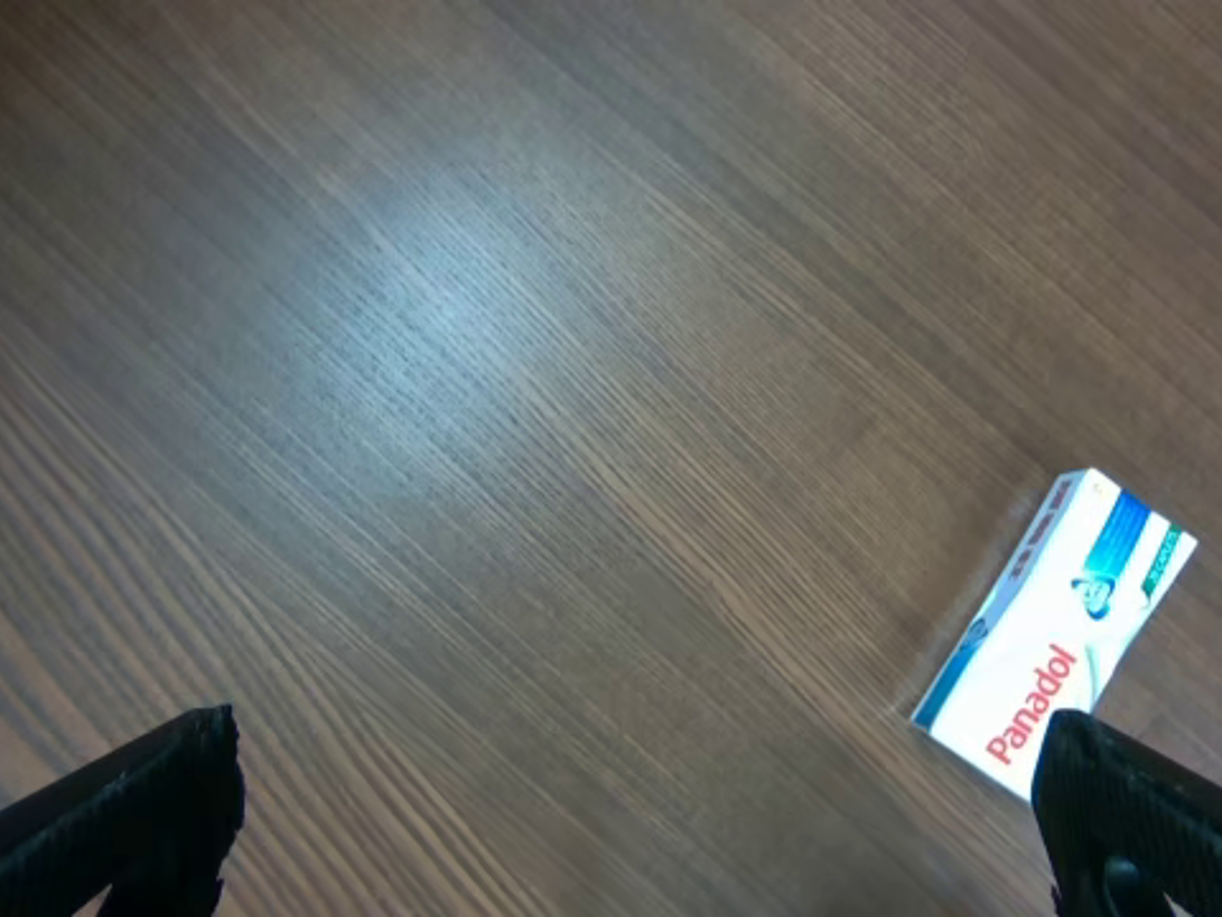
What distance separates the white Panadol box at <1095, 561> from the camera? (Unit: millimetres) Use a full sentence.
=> In this image, the depth of the white Panadol box at <1095, 561> is roughly 309 millimetres.
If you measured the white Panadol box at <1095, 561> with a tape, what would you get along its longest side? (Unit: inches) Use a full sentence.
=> Physically, the white Panadol box at <1095, 561> is about 4.6 inches in length.
